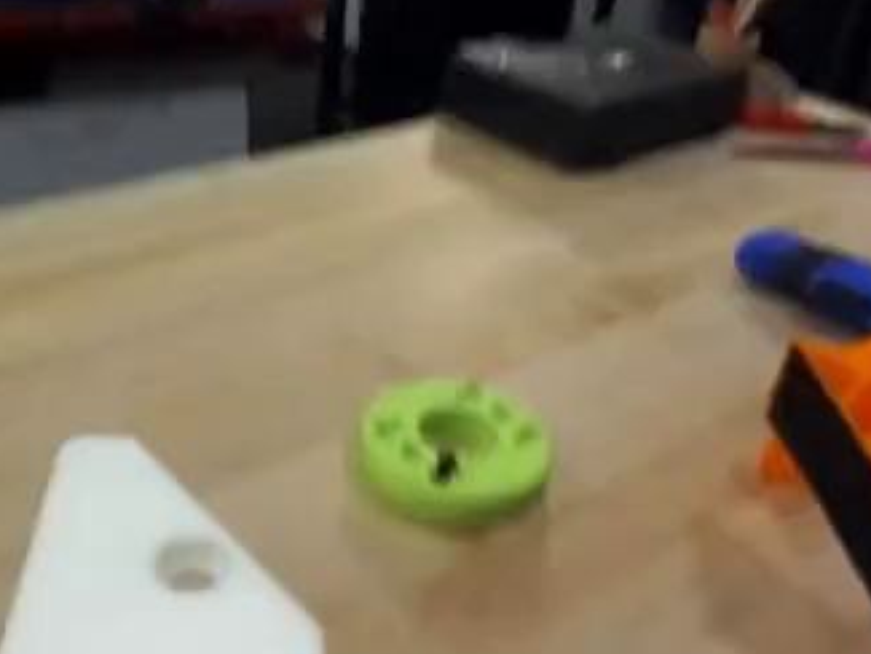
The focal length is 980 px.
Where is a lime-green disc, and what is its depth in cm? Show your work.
Pixel: (454, 446)
Edges: (355, 454), (550, 454)
Span in the image = 550 - 355 = 195 px
Real span ~ 8.7 cm
Distance from the camera = focal length * real span / span in the image = 980 * 8.7 / 195 = 43.7 cm
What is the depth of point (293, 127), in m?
2.864
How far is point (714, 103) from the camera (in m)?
0.841
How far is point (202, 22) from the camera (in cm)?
154.6
